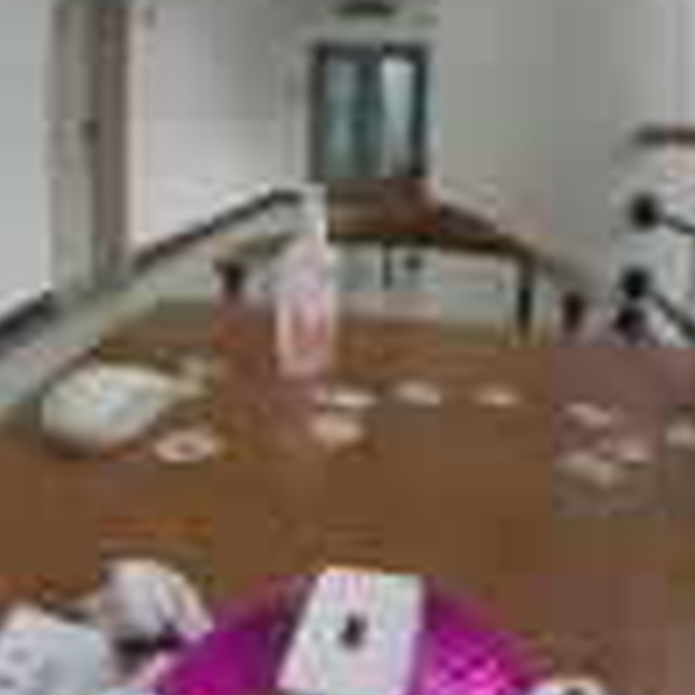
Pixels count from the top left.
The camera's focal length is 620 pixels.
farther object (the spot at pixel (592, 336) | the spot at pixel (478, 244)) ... The spot at pixel (478, 244)
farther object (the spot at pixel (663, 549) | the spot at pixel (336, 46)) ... The spot at pixel (336, 46)
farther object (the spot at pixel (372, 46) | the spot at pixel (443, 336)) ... The spot at pixel (372, 46)
